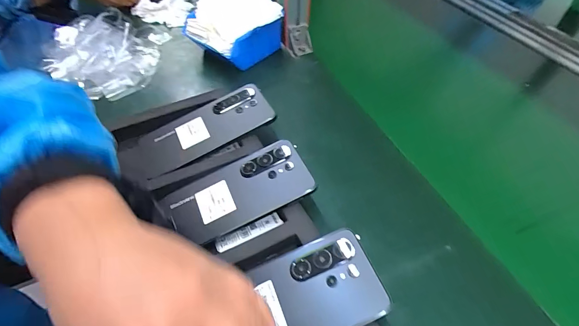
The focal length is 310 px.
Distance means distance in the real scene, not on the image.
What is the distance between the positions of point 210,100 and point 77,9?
19.19 inches

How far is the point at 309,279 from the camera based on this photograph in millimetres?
268

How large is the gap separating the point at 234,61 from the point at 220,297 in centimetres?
42.1

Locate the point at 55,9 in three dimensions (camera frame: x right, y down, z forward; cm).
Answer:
(-45.8, -30.0, 61.3)

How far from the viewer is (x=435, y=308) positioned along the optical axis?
287mm

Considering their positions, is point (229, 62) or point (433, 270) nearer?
point (433, 270)

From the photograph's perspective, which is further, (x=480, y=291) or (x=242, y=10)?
(x=242, y=10)

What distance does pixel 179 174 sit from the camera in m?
0.355

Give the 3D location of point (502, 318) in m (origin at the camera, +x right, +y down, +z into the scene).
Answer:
(0.192, 0.140, 0.281)

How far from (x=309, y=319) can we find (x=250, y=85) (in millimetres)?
295

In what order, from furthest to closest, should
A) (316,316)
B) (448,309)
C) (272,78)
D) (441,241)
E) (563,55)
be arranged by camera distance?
(563,55) > (272,78) > (441,241) > (448,309) > (316,316)

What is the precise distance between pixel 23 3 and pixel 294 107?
561 millimetres

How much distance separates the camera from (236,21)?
583mm

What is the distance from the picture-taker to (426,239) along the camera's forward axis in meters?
0.332

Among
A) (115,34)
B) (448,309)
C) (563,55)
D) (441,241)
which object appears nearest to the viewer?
(448,309)

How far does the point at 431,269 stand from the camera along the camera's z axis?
31.1 cm

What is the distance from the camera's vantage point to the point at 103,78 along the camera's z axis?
522 mm

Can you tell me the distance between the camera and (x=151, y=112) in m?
0.428

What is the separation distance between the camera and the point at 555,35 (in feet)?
2.104

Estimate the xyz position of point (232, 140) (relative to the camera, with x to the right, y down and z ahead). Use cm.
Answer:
(-7.0, -2.8, 38.2)

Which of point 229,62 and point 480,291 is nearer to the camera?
point 480,291

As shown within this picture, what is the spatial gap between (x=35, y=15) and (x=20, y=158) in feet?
2.046

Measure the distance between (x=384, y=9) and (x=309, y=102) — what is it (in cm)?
69.7
